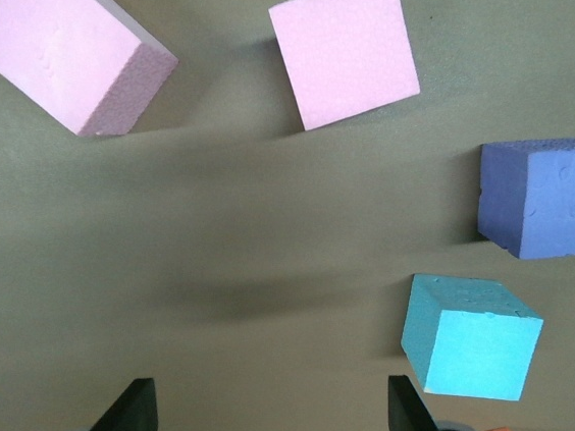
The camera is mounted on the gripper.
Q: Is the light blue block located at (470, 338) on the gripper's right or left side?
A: Right, judging by the image.
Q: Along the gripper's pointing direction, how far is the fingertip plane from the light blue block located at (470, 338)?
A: About 6.8cm, forward only.
